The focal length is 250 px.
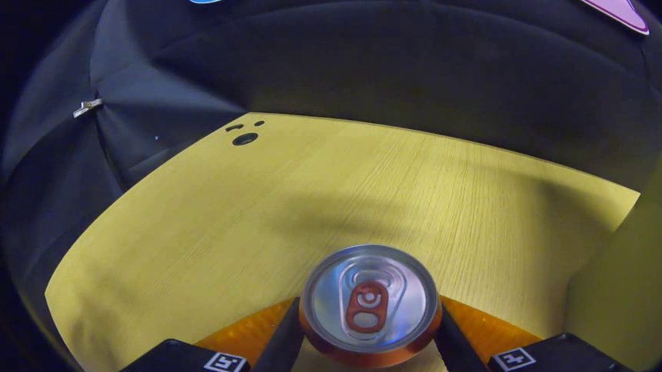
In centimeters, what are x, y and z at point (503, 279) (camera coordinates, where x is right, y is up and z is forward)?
(15.3, -9.5, 16.9)

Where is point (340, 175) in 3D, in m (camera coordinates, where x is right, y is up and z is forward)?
(0.012, 0.016, 0.339)

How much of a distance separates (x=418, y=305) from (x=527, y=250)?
0.194 metres

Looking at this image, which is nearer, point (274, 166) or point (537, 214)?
point (537, 214)

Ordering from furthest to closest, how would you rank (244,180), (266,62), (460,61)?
1. (266,62)
2. (244,180)
3. (460,61)

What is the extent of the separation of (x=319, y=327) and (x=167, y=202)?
1.227 feet

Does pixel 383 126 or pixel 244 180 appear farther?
pixel 383 126

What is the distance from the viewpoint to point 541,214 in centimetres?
22.2

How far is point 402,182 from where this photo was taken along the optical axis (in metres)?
0.306

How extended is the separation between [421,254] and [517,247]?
10.7 centimetres

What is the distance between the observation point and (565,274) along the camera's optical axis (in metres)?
0.149

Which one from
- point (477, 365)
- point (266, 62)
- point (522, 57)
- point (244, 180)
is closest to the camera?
point (477, 365)

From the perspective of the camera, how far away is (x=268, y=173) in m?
0.368

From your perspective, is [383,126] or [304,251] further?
[383,126]

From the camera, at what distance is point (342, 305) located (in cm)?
8.9

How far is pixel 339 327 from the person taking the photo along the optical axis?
8.4cm

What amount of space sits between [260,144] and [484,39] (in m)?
0.421

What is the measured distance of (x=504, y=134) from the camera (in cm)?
32.3

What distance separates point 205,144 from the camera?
52.1 centimetres

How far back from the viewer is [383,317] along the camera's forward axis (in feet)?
0.274

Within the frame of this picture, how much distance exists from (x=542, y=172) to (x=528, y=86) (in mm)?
158

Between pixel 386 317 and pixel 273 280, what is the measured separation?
155 mm

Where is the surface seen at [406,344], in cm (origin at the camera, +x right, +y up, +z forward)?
(2.7, -7.1, 7.6)
